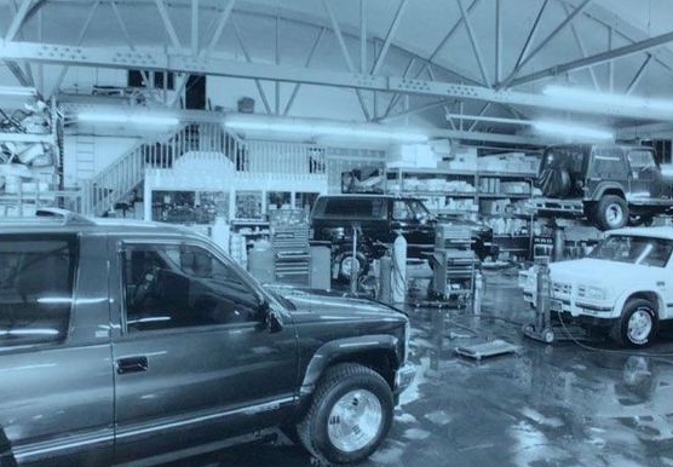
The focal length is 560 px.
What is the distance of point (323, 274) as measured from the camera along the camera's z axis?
11506mm

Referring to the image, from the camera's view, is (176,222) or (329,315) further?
(176,222)

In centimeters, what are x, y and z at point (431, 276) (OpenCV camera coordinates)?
(221, 101, 1318)

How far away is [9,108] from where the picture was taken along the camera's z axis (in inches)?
698

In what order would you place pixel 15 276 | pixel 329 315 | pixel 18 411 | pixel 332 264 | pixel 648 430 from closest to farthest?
pixel 18 411
pixel 15 276
pixel 329 315
pixel 648 430
pixel 332 264

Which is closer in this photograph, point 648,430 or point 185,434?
point 185,434

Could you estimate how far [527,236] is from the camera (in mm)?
19845

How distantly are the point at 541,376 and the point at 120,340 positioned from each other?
5.33m

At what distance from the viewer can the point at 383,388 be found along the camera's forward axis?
432 centimetres

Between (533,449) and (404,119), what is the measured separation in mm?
17647

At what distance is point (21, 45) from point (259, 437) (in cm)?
661

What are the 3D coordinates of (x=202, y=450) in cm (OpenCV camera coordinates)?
(-85, 138, 350)

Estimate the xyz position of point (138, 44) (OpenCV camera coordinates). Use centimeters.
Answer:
(-648, -619, 1846)

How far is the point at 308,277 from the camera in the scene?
11586mm

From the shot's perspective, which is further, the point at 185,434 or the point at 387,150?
the point at 387,150

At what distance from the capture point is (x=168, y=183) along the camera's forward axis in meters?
16.4

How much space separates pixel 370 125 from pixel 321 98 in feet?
22.1

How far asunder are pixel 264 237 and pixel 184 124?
528 cm

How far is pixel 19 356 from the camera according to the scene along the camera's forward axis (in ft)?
9.21

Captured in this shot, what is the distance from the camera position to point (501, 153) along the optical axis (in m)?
22.9

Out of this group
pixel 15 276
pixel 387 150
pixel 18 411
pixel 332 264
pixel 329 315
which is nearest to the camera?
pixel 18 411

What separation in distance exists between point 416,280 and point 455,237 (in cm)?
367

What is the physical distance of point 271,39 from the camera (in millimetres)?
17978
